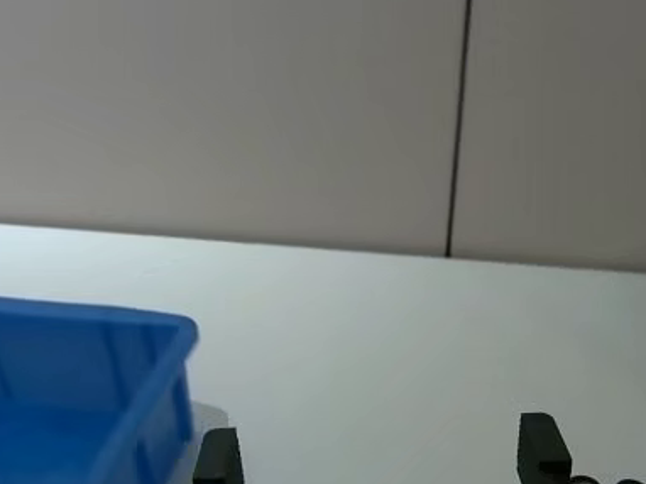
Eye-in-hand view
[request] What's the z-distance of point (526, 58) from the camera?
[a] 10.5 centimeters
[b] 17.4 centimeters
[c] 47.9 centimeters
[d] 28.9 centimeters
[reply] c
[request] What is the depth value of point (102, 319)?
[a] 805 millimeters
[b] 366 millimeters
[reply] b
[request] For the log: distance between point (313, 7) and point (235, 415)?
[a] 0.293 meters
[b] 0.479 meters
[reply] a
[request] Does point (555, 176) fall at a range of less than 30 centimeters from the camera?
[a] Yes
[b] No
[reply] b
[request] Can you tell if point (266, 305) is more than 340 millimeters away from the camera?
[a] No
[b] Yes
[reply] b
